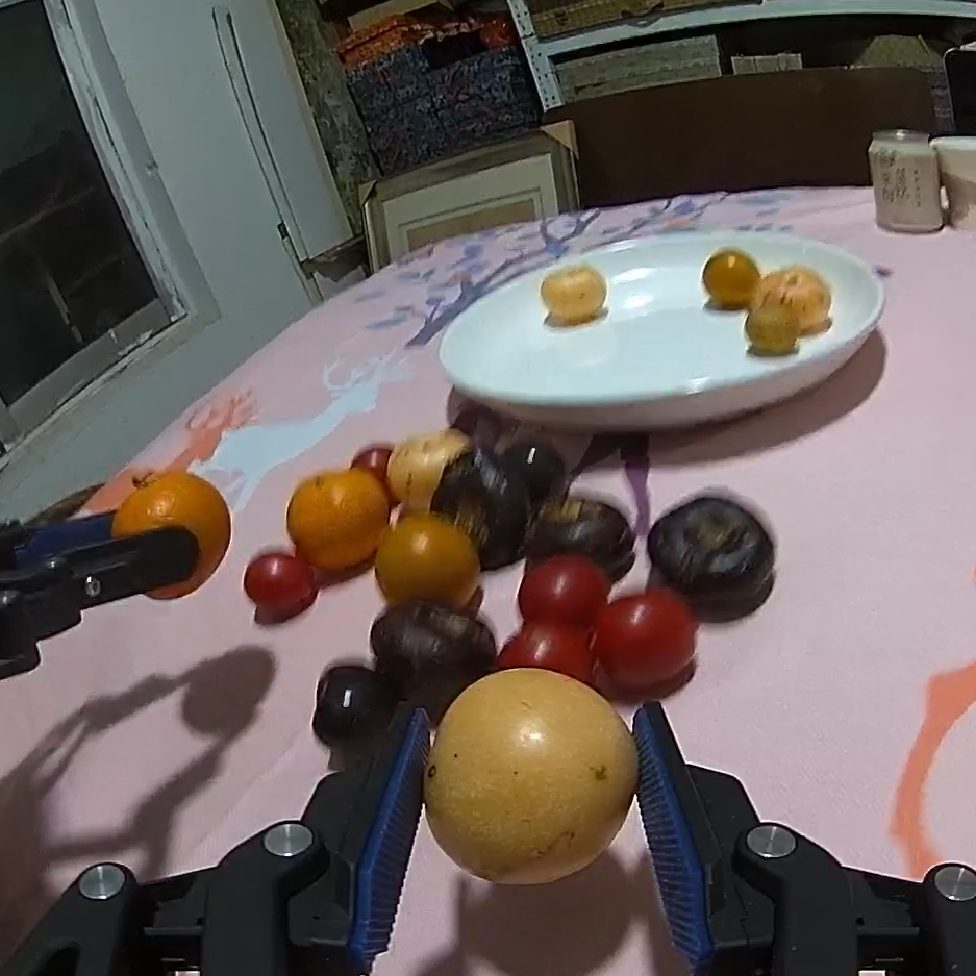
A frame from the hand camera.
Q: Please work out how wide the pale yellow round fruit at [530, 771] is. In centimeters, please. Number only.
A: 3.6
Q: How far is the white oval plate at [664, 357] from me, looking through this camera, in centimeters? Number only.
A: 34.2
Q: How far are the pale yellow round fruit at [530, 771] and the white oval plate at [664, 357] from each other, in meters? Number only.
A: 0.292
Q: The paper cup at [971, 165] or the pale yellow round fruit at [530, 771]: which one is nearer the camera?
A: pale yellow round fruit
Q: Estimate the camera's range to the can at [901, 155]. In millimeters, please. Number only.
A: 402
